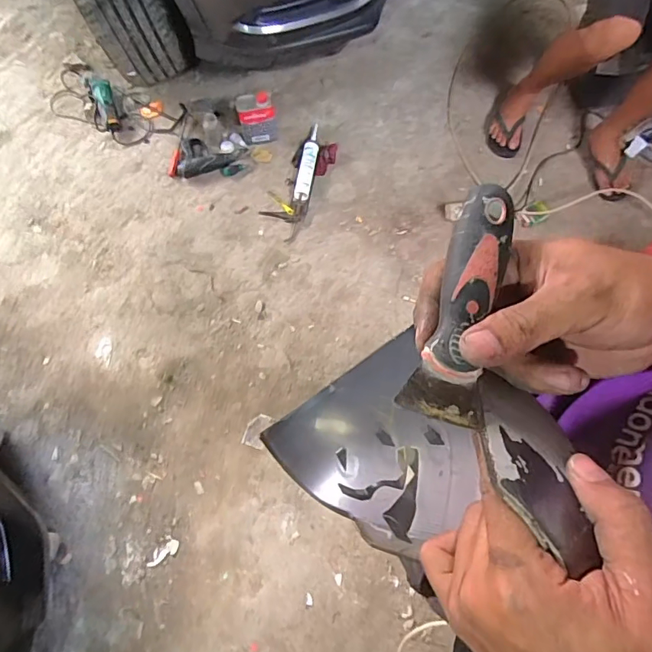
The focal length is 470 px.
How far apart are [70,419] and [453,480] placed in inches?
53.95

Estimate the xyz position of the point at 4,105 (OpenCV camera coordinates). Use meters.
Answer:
(-1.243, -0.852, 1.813)

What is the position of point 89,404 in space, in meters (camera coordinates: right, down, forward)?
(-0.709, 0.235, 1.407)

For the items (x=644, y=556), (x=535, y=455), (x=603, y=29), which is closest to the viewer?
(x=644, y=556)

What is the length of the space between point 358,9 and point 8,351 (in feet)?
5.012

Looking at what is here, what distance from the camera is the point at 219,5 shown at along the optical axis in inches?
50.83

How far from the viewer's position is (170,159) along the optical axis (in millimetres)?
1718

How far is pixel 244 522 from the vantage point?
49.82 inches

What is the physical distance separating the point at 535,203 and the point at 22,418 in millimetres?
1742

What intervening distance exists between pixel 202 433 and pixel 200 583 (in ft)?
1.282

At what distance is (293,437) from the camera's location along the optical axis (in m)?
0.439

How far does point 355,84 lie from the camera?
179.3 centimetres

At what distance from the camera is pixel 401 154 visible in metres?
1.649

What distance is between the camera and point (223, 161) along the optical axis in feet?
5.458

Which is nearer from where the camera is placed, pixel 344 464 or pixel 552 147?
pixel 344 464

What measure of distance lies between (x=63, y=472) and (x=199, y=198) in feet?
3.088

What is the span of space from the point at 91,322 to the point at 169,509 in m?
0.620

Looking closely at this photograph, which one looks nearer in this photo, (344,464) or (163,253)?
(344,464)

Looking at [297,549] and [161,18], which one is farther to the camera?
[161,18]

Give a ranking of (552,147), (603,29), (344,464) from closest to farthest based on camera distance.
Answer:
(344,464), (603,29), (552,147)

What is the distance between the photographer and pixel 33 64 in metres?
1.891

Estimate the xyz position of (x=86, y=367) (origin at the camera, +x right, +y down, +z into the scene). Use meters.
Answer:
(-0.731, 0.125, 1.433)

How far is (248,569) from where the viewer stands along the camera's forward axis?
1.243m
